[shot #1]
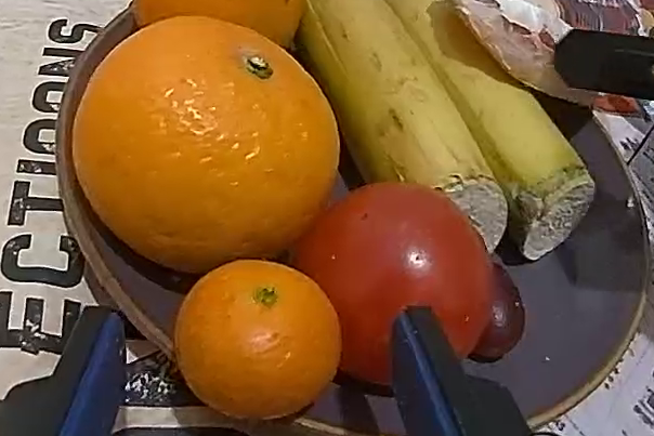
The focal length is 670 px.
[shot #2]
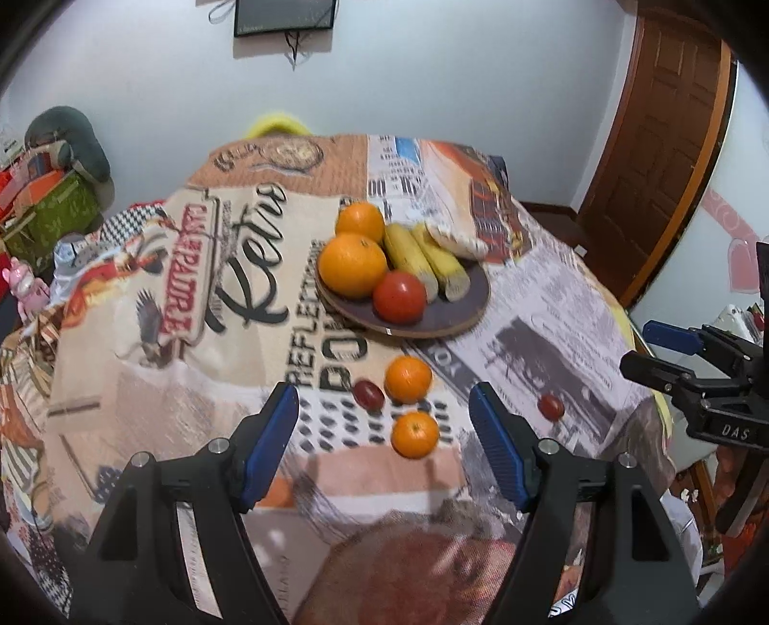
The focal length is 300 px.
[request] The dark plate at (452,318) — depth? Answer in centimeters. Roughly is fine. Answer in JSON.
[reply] {"estimate_cm": 29}
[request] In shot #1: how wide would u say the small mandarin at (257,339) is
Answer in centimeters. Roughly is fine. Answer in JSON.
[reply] {"estimate_cm": 3}
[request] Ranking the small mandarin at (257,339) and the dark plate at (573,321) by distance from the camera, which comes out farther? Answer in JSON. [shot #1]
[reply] {"estimate": "dark plate"}
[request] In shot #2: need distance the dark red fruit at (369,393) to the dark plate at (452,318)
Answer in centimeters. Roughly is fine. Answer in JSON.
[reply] {"estimate_cm": 12}
